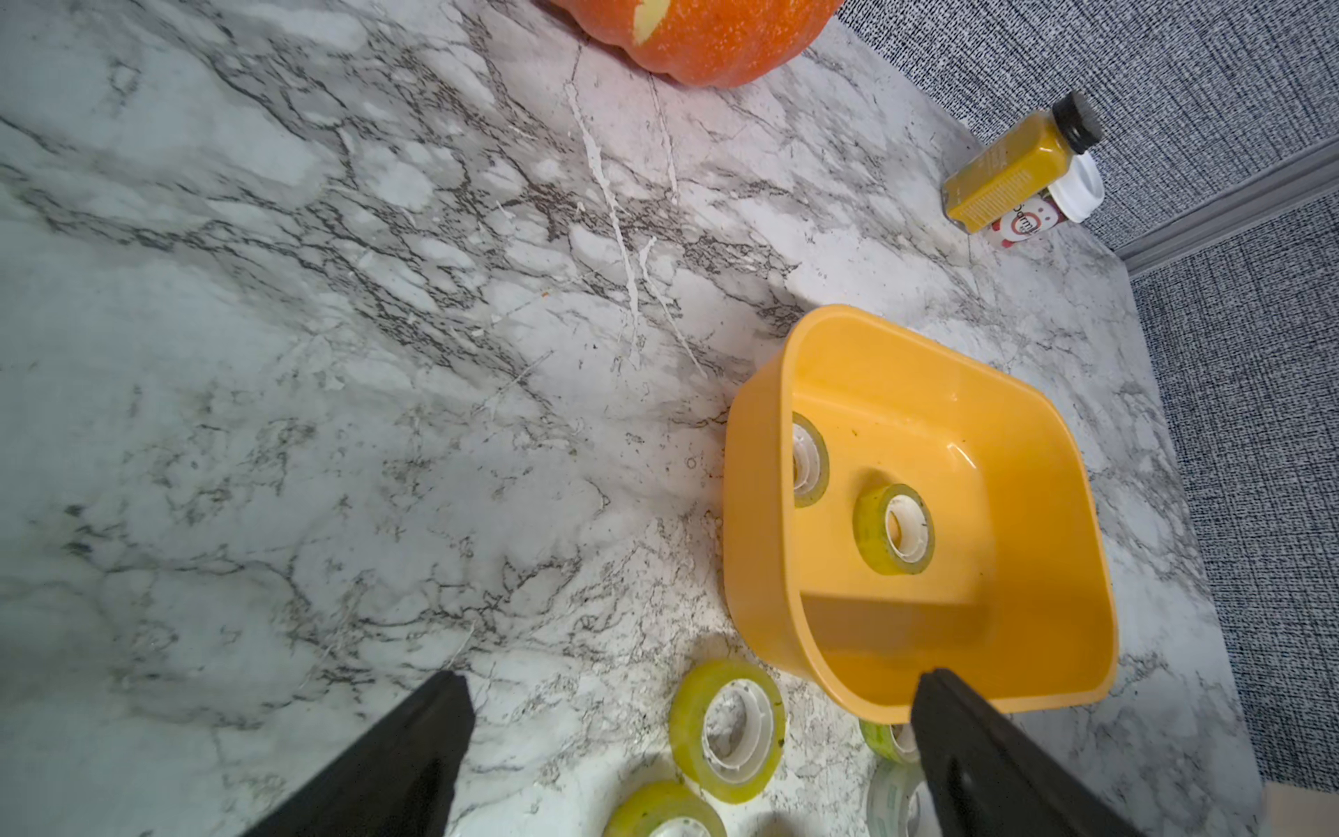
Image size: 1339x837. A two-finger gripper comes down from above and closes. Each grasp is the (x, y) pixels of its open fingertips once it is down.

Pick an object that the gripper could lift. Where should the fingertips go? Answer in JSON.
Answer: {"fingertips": [[871, 469], [894, 597]]}

